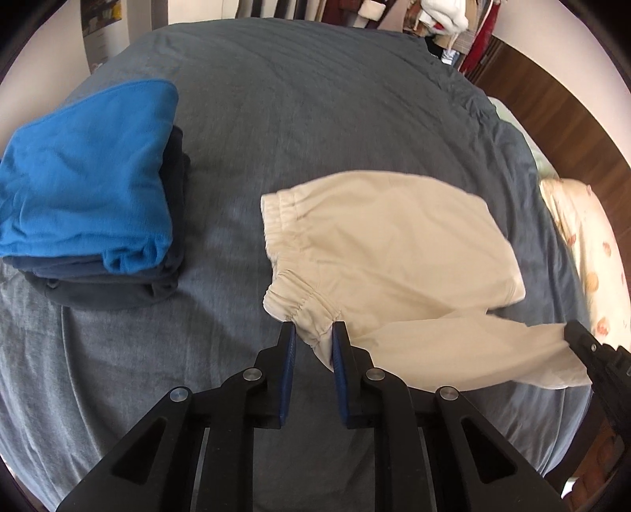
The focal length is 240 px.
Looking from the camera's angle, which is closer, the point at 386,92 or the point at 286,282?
the point at 286,282

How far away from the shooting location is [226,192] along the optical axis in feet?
0.888

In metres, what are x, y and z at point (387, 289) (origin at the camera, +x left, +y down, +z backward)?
(-0.079, 0.023, -0.242)

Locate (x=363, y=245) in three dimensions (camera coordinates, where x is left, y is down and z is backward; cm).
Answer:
(-5.8, -2.5, -26.4)

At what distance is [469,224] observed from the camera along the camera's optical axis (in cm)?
32.1

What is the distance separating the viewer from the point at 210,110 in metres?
0.326

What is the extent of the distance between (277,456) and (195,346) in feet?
0.418

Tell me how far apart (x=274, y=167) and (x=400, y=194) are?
0.571ft

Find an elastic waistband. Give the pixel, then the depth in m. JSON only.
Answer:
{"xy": [281, 222], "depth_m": 0.256}

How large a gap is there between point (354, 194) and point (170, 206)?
21.2 cm

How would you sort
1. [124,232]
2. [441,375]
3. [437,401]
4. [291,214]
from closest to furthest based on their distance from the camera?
[437,401], [124,232], [441,375], [291,214]

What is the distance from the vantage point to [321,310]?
0.134 metres

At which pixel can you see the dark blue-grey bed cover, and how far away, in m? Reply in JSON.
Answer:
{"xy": [276, 99], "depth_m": 0.365}

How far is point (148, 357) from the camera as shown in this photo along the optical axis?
0.182m

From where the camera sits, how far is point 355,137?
0.358 meters

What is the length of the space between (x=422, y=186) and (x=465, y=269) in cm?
13.9

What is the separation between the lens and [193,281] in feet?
0.736

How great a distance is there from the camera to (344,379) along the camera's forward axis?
0.257 ft

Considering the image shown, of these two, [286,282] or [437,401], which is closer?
[437,401]
